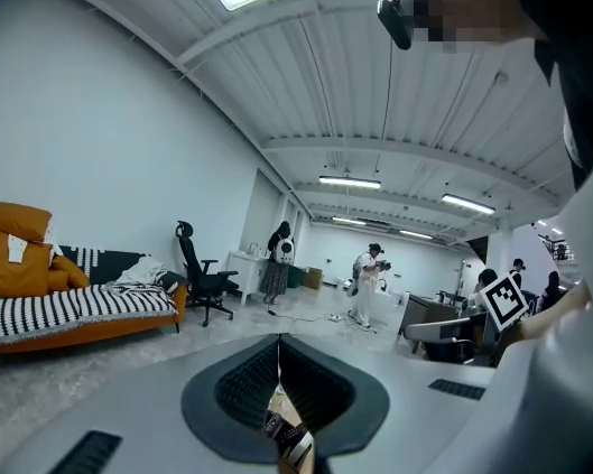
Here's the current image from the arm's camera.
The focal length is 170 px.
Operator: Is pixel (277, 200) nearer than 2.4 m to the camera or not? (Y/N)
Robot: N
Operator: Pixel (332, 127) and pixel (146, 257): which is further from the camera?
Robot: pixel (332, 127)
Operator: Which is further off, pixel (276, 139) or pixel (158, 210)?
Robot: pixel (276, 139)
Operator: Is pixel (262, 150) more distant from the camera than 7 m? (Y/N)
Robot: N
Operator: Estimate the distance from the camera to pixel (279, 252). Use m.
Robot: 2.81 m
